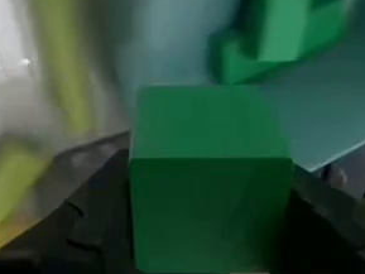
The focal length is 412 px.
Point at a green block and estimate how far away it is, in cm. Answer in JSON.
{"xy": [210, 176], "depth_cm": 7.8}
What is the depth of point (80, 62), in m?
0.209
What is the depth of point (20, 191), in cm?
22.8
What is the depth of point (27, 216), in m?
0.230
